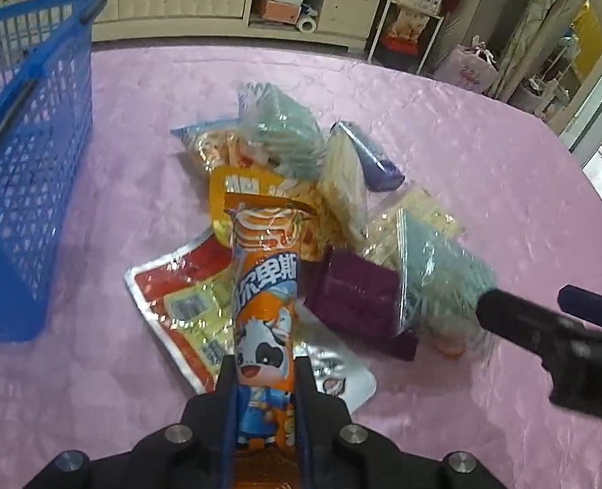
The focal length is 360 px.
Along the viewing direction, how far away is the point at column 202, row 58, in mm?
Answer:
Roughly 395 millimeters
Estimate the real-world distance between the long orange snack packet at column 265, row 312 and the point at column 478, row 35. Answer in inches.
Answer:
Roughly 77.3 inches
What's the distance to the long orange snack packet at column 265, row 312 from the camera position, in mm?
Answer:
Roughly 104 millimeters
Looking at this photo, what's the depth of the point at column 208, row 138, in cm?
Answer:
Roughly 26.0 centimeters
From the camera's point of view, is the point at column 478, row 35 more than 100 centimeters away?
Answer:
Yes
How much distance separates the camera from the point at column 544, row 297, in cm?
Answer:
Roughly 29.1 centimeters
